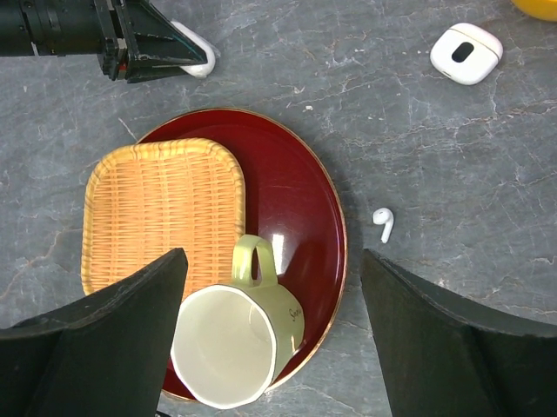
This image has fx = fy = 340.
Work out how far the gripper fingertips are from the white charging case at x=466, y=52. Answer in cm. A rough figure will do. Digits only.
27
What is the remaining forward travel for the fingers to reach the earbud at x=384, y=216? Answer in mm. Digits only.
113
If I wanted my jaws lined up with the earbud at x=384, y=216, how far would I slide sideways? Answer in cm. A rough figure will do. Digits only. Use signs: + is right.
+10
